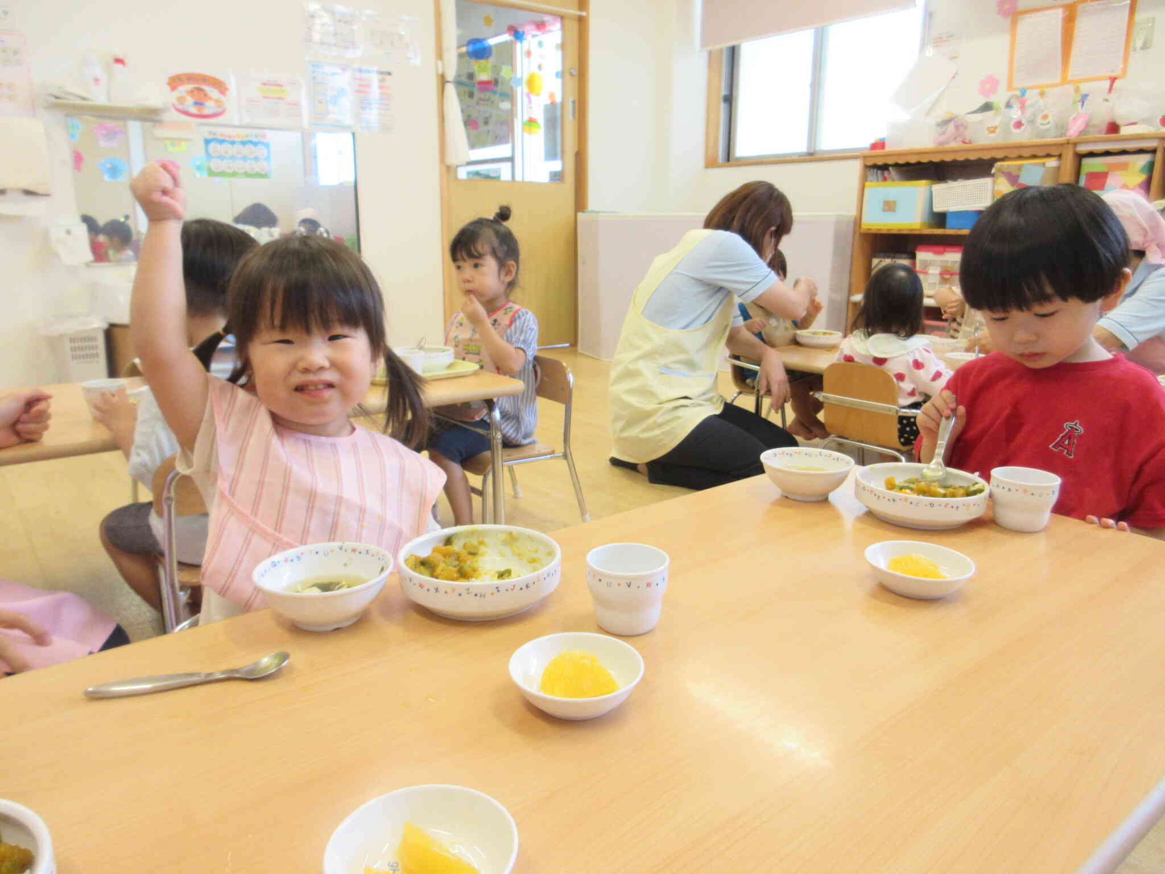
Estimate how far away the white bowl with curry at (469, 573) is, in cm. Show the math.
Edges: (397, 572), (561, 572)
Real span ~ 18.0 cm
Span in pixels = 561 - 397 = 164 px
Focal length ~ 790 px
Depth = focal length * real span / span in pixels = 790 * 18.0 / 164 = 86.7 cm
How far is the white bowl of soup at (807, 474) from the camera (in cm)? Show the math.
Edges: (761, 457), (854, 466)
Real span ~ 14.3 cm
Span in pixels = sqrt((854 - 761)**2 + (466 - 457)**2) = 93 px
Depth = focal length * real span / span in pixels = 790 * 14.3 / 93 = 121.5 cm
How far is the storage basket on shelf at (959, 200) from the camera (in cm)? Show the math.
Edges: (931, 199), (994, 199)
Real span ~ 33.4 cm
Span in pixels = 994 - 931 = 63 px
Depth = focal length * real span / span in pixels = 790 * 33.4 / 63 = 418.8 cm
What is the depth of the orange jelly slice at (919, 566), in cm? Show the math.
Edges: (886, 567), (944, 575)
Real span ~ 6.7 cm
Span in pixels = sqrt((944 - 886)**2 + (575 - 567)**2) = 59 px
Depth = focal length * real span / span in pixels = 790 * 6.7 / 59 = 89.7 cm
